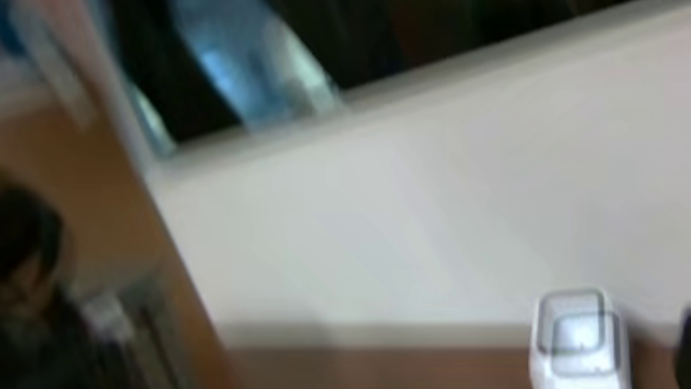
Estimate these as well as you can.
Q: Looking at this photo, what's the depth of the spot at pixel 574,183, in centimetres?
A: about 62.8 centimetres
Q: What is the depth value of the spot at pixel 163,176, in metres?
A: about 1.098 metres
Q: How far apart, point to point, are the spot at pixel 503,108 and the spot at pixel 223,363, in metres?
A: about 0.714 metres
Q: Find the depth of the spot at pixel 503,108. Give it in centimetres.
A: about 64.0 centimetres
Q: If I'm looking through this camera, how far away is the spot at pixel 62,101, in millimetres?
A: about 1119 millimetres
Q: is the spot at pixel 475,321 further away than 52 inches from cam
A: no
